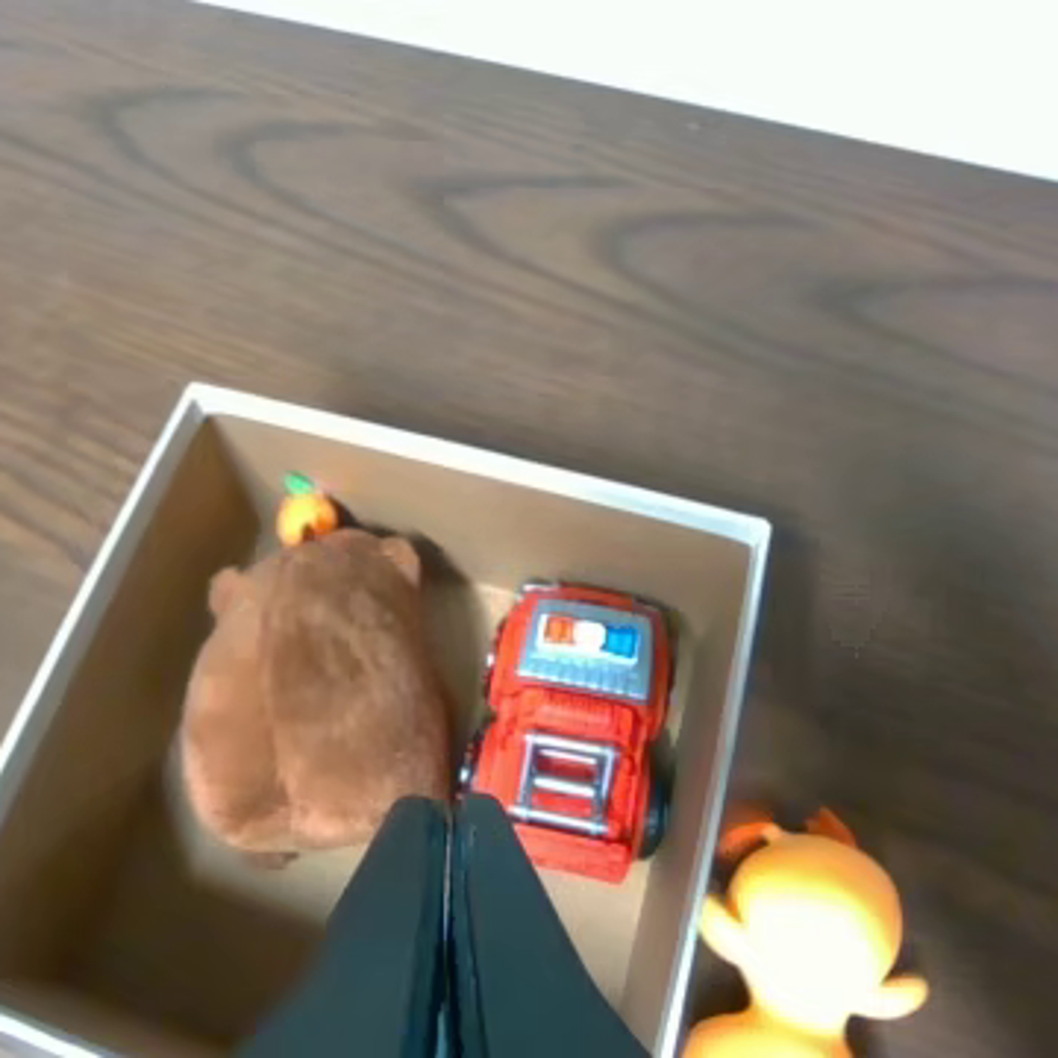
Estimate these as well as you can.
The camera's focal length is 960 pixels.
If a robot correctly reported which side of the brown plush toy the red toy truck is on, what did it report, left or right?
right
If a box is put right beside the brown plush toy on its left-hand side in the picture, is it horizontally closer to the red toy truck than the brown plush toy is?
no
